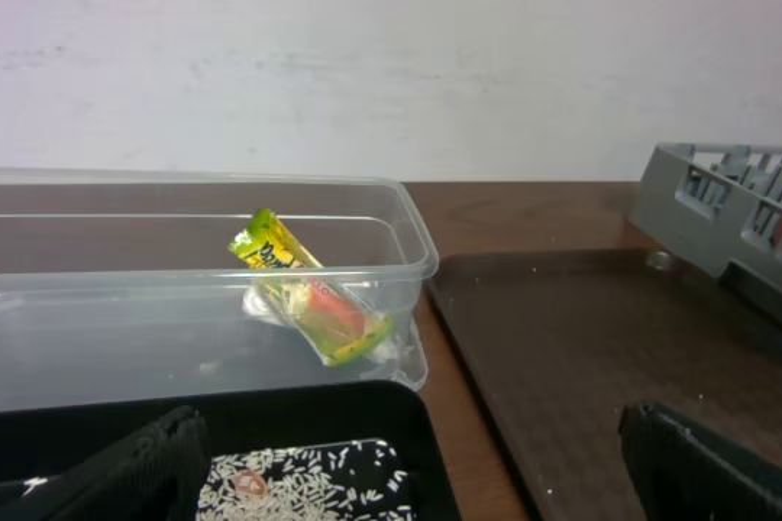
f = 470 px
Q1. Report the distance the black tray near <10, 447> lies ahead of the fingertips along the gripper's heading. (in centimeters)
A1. 9.3

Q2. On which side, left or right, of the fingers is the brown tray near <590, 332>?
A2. right

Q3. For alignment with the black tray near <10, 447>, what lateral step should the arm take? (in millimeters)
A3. left: 196

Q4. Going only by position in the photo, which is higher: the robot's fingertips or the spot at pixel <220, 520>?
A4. the robot's fingertips

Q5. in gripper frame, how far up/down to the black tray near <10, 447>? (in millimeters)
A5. down: 111

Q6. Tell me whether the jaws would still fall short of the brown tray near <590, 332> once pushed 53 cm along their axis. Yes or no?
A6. no

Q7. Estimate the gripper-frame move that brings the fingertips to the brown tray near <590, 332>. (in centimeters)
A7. right: 15.0, down: 15.6, forward: 25.9

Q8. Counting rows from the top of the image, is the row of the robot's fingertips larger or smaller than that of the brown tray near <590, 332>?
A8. larger

